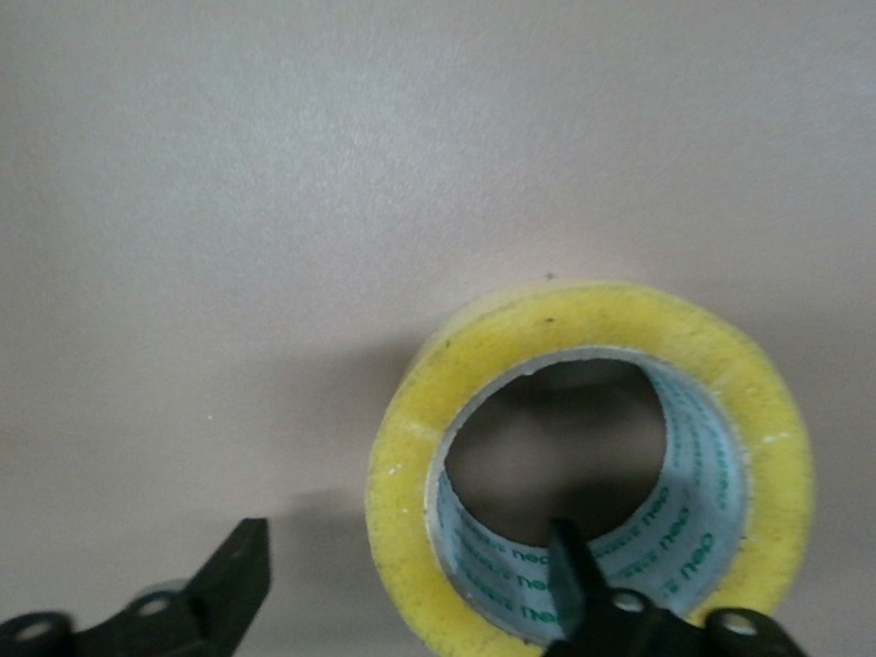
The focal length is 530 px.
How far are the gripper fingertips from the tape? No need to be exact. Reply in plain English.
Estimated at 87 mm.
